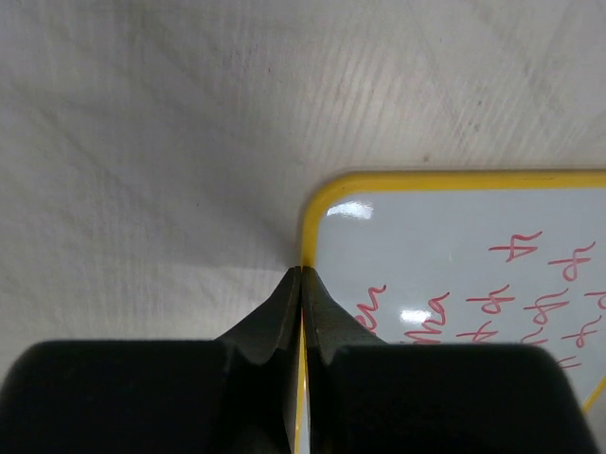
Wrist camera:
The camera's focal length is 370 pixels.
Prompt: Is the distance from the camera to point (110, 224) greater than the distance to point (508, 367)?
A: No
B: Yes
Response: B

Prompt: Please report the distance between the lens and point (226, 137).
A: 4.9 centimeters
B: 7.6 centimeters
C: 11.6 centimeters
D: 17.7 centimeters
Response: C

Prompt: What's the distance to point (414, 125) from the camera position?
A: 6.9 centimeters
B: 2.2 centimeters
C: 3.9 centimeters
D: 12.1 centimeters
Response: D

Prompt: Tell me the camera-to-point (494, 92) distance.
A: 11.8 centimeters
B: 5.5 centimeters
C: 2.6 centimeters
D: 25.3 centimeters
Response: A

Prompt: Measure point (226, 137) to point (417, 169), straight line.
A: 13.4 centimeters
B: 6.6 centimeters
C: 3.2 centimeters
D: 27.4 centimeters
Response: B

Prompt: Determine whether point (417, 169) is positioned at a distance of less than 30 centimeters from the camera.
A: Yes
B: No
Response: A

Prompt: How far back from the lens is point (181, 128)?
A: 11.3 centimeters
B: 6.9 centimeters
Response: A

